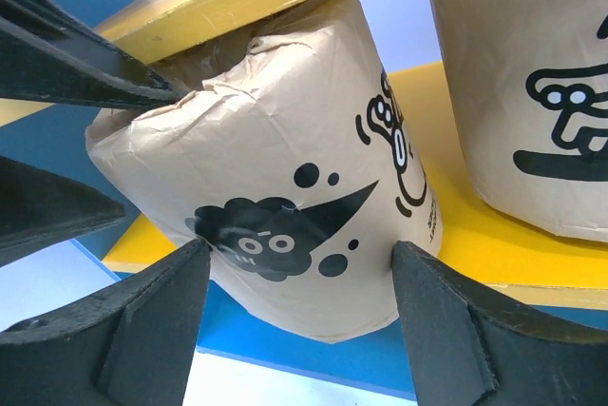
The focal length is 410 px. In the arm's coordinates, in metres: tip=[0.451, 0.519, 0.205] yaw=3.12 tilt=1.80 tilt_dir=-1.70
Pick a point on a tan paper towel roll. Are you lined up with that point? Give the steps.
Tan paper towel roll: at (272, 166)
Going straight down, the gripper lands at: (301, 247)
Gap right in the picture ≈ 0.011 m (as if seen from straight overhead; perspective puts the point's pixel left of the landing spot)
Gap up in the picture ≈ -0.014 m (as if seen from straight overhead; perspective puts the point's pixel above the landing spot)
Picture right, in the arm's axes = (cos(yaw), sin(yaw)) = (cos(3.12), sin(3.12)) = (-1.000, 0.022)
Picture up, in the arm's axes = (-sin(yaw), cos(yaw)) = (-0.022, -1.000)
Move = gap right * picture right + gap up * picture up = 0.011 * (-1.000, 0.022) + (-0.014) * (-0.022, -1.000) = (-0.011, 0.014) m
New position = tip + move = (0.451, 0.519) + (-0.011, 0.014) = (0.440, 0.533) m
Distance to move = sqrt((-0.011)^2 + 0.014^2) = 0.018 m
Lined up (within 0.02 m)? 0.018 < 0.02, so yes
